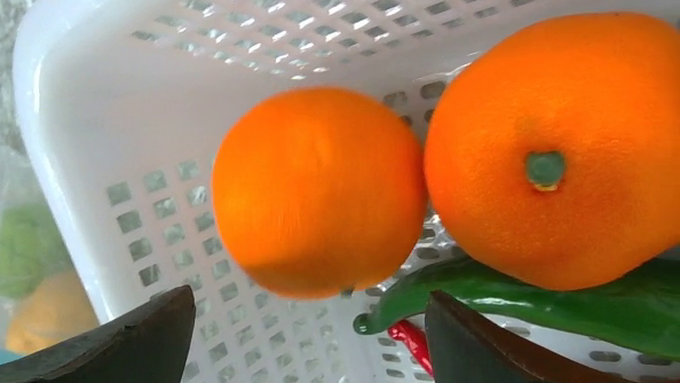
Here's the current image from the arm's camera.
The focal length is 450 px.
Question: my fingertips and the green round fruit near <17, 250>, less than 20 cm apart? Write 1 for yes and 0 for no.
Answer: 0

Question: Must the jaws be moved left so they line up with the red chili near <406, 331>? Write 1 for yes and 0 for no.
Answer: 0

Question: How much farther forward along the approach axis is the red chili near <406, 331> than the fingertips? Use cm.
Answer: 2.2 cm

